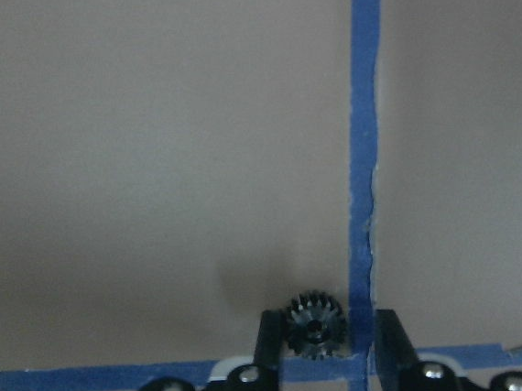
depth to the small black toothed bearing gear at (316, 322): 15 cm.
the small black toothed bearing gear at (316, 322) grasp width: 2 cm.
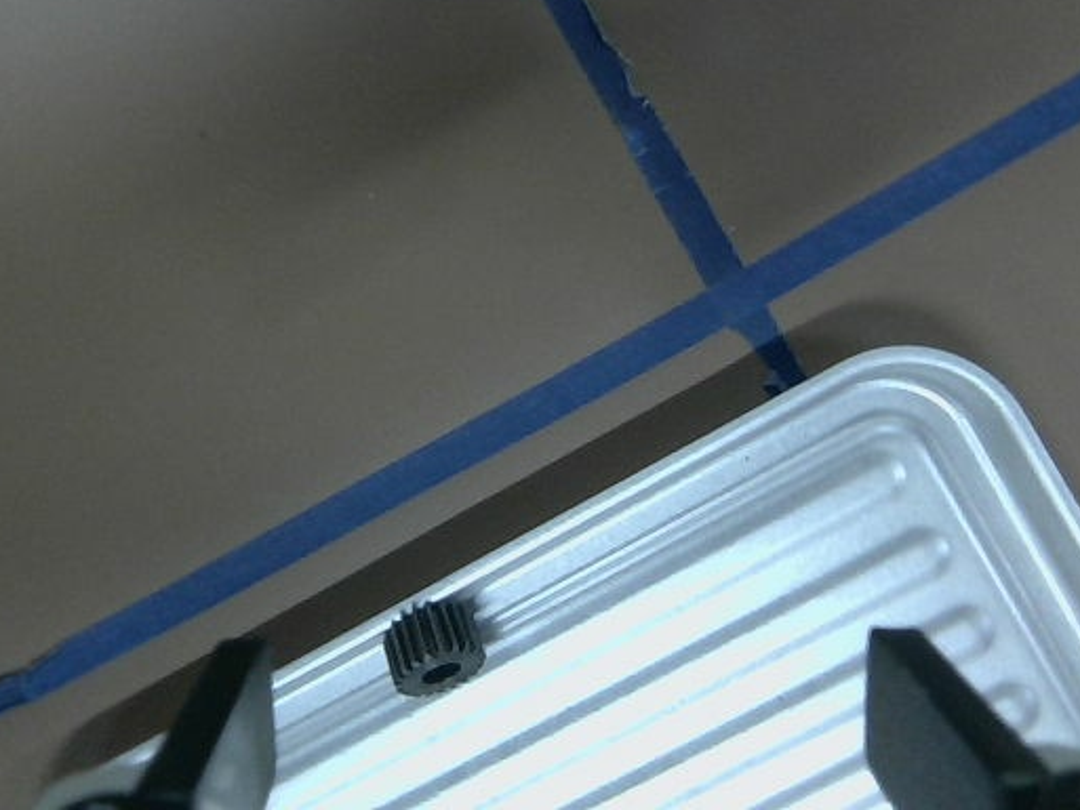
depth to the small black toothed bearing gear at (432, 642): 22 cm.
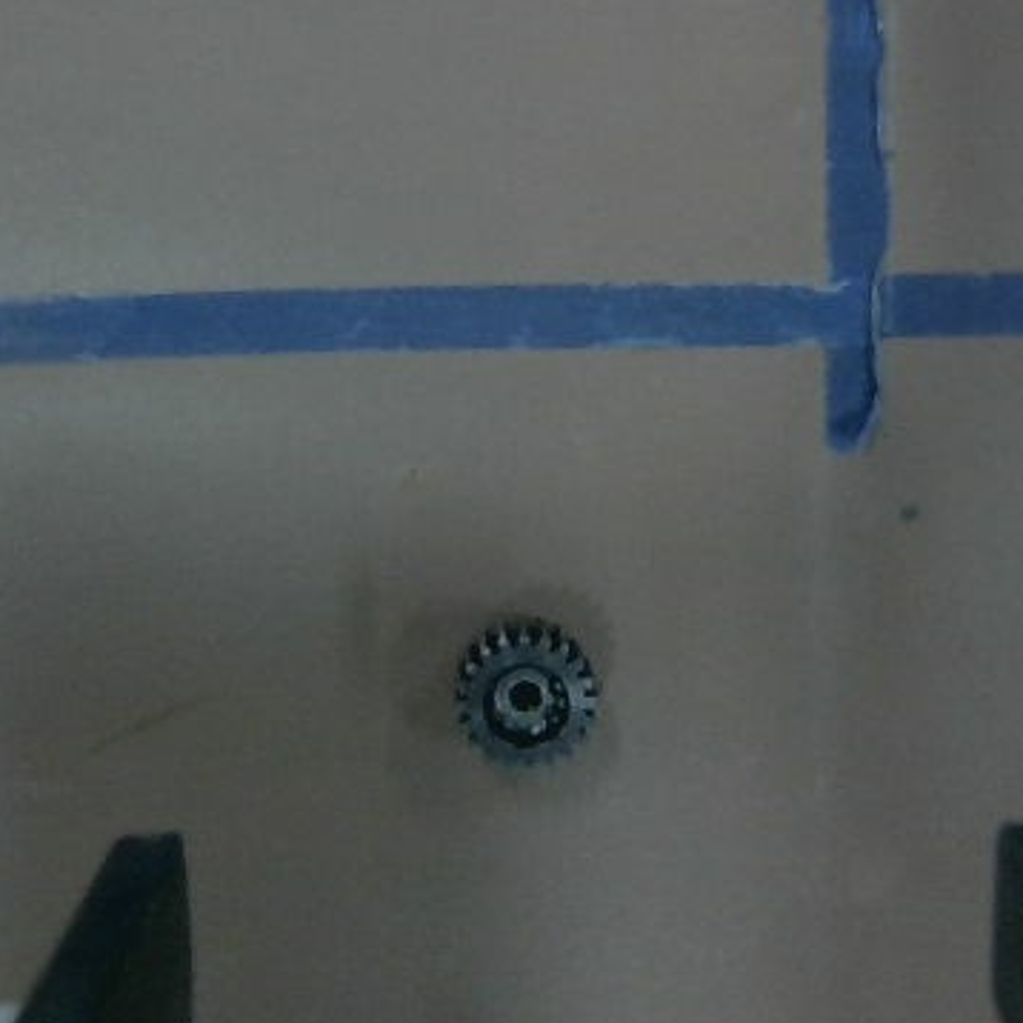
depth to the small black toothed bearing gear at (524, 675): 21 cm.
